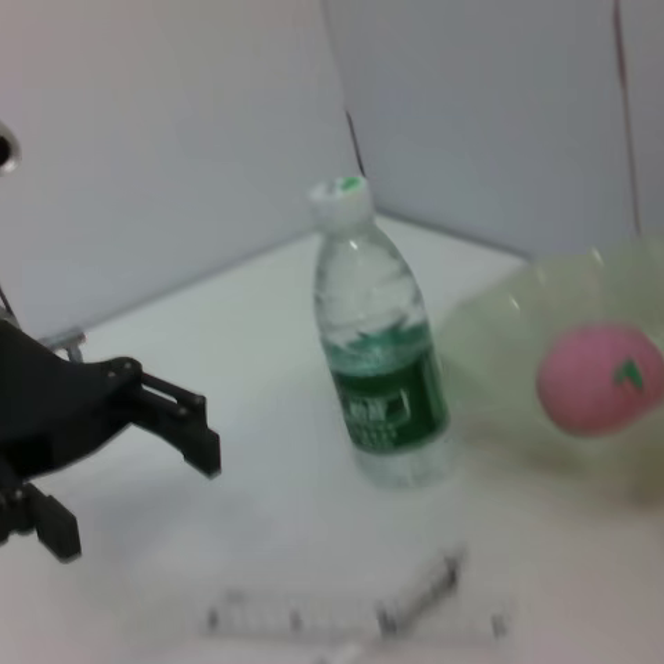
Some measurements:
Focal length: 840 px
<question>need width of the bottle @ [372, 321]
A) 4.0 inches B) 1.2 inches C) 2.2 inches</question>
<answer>C</answer>
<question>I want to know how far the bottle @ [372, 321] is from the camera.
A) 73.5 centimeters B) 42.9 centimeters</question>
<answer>B</answer>
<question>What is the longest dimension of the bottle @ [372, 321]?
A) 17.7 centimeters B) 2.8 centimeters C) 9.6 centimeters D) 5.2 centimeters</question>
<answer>A</answer>
